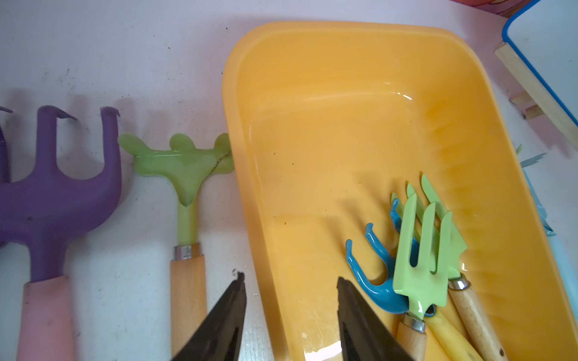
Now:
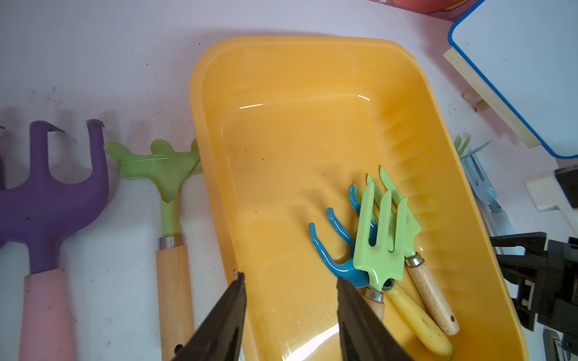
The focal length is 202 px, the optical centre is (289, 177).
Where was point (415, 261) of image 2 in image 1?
[460, 284]
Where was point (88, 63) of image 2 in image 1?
[105, 43]
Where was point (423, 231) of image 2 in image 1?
[469, 249]
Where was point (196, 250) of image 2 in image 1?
[213, 261]
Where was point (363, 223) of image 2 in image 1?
[404, 240]
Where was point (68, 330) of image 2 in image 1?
[70, 347]
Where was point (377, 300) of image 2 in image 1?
[419, 329]
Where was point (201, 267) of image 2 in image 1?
[218, 280]
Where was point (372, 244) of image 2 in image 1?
[413, 264]
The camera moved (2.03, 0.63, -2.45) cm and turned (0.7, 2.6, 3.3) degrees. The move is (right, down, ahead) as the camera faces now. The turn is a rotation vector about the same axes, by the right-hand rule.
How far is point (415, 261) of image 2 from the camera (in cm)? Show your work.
Same point in image 1: (460, 284)
Lens distortion: small, but non-square pixels can throw off triangulation
Depth ≈ 23.1 cm
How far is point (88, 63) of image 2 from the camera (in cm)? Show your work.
Same point in image 1: (105, 43)
Lens distortion: small, but non-square pixels can throw off triangulation
Depth ≈ 18.1 cm
